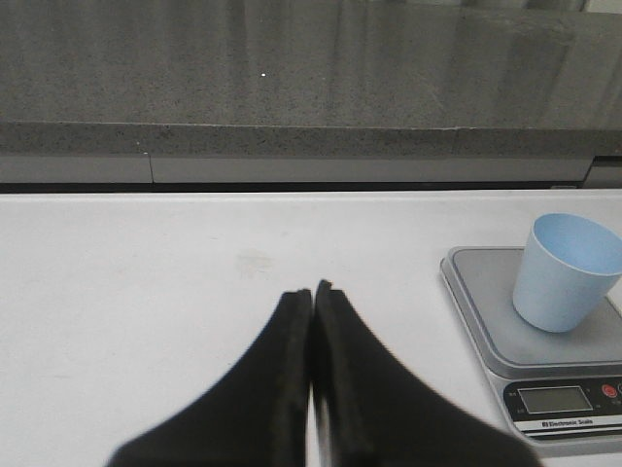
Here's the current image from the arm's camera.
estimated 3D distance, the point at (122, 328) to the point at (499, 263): 36.3 centimetres
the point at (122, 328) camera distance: 42.8 centimetres
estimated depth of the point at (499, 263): 47.9 centimetres
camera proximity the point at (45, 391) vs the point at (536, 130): The point at (45, 391)
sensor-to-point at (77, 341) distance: 41.3 centimetres
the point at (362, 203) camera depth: 60.6 centimetres
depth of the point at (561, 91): 69.8 centimetres
